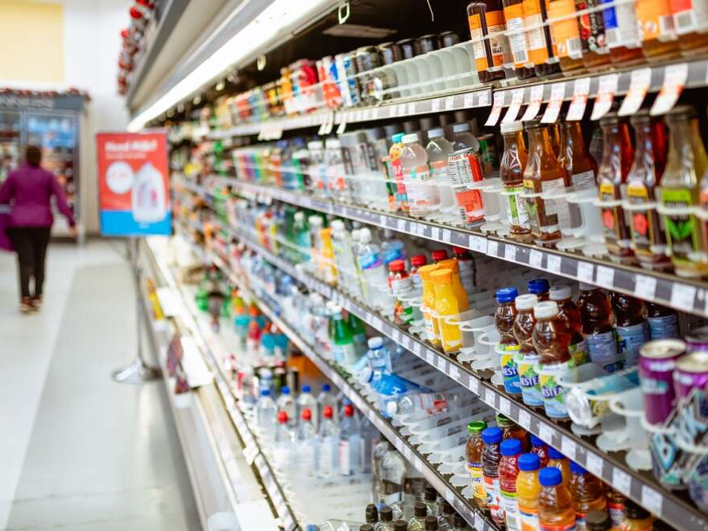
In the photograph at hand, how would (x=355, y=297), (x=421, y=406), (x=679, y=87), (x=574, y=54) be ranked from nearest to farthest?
(x=679, y=87) < (x=574, y=54) < (x=421, y=406) < (x=355, y=297)

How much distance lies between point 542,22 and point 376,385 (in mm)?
1673

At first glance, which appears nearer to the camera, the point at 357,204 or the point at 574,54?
the point at 574,54

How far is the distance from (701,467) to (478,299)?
1302 mm

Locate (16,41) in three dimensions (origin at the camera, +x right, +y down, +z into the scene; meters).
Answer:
(-6.56, -4.36, 13.77)

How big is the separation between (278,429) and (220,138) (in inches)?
141

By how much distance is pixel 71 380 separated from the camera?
574cm

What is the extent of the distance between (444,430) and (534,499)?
0.75m

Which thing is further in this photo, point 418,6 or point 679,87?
point 418,6

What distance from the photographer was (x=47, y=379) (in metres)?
5.76

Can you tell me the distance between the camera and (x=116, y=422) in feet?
15.9

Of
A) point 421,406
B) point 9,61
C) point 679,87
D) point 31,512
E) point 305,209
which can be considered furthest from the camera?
point 9,61

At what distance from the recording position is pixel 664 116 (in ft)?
4.61

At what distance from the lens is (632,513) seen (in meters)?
1.56

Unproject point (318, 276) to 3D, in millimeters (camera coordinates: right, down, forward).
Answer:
(-178, 57, 3567)

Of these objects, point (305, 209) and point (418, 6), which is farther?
point (305, 209)

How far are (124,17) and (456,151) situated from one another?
551 inches

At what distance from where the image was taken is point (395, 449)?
291cm

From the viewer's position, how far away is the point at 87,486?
3.92 m

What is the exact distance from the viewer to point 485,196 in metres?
2.13

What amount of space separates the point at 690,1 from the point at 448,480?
1544mm

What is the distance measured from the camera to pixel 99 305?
8.45 m

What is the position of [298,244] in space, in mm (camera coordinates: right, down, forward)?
(-308, -116, 3942)
